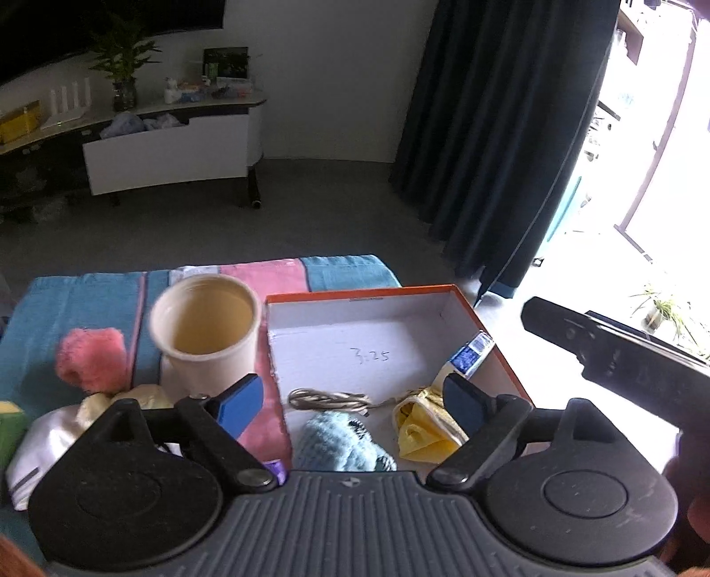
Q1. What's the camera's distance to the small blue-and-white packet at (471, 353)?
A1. The camera is 31.2 centimetres from the small blue-and-white packet at (471, 353).

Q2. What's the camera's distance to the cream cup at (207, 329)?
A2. The camera is 27.1 centimetres from the cream cup at (207, 329).

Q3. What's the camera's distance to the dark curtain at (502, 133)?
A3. The camera is 85.6 centimetres from the dark curtain at (502, 133).

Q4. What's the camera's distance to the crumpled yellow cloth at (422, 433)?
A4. The camera is 26.0 centimetres from the crumpled yellow cloth at (422, 433).

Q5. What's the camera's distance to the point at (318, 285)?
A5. The camera is 42.3 centimetres from the point at (318, 285).

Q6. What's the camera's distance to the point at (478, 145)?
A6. The camera is 98.1 centimetres from the point at (478, 145).

